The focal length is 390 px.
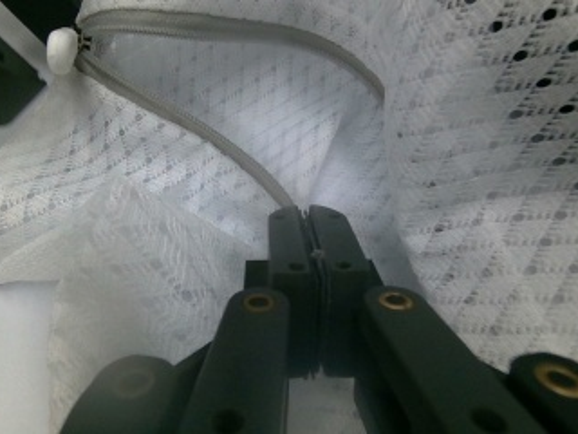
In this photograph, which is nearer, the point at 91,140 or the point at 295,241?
the point at 295,241

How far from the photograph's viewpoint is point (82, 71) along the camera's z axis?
118 mm

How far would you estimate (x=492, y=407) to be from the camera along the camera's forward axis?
0.049 m

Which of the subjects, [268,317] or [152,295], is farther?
[152,295]

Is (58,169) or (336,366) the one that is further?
(58,169)

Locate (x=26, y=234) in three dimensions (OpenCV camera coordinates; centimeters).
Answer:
(-7.3, 0.5, 10.5)

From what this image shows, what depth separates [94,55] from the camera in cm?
11.7

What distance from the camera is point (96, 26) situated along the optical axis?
113mm

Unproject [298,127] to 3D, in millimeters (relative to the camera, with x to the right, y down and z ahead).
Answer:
(3, -26, 116)

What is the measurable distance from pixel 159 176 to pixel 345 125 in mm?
58

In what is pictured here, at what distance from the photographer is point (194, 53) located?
0.385ft

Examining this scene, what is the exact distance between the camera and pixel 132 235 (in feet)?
0.337

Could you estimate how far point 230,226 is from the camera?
11.9 cm

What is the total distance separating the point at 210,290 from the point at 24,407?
0.211ft

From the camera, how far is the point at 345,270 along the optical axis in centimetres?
7.8

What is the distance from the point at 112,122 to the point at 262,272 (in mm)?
74

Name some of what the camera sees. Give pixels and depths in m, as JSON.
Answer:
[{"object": "zipper", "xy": [188, 123], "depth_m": 0.119}]
